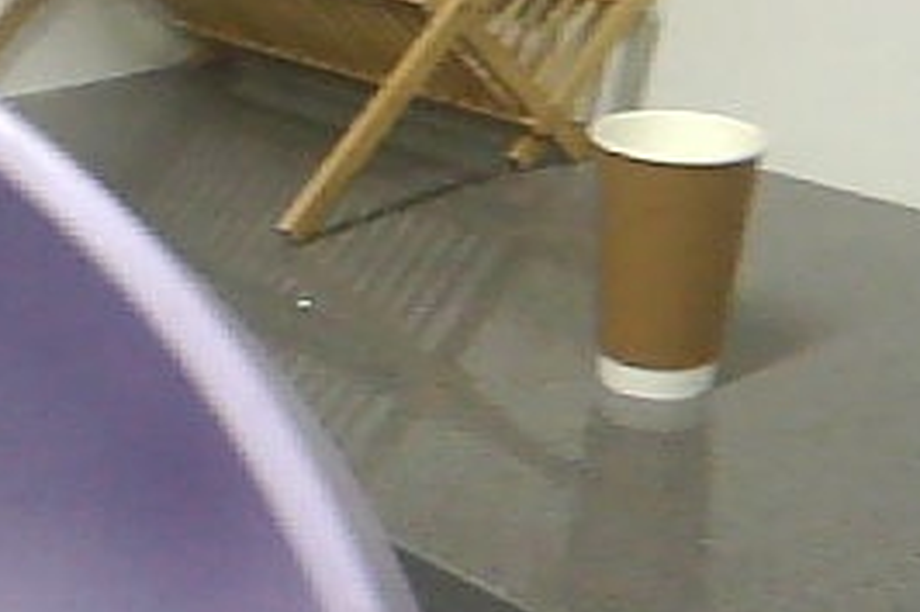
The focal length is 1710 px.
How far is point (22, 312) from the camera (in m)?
0.135
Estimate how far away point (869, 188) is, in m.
1.212
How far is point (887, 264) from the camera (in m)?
1.067
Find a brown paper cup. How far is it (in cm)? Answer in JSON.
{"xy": [676, 167], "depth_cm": 80.5}
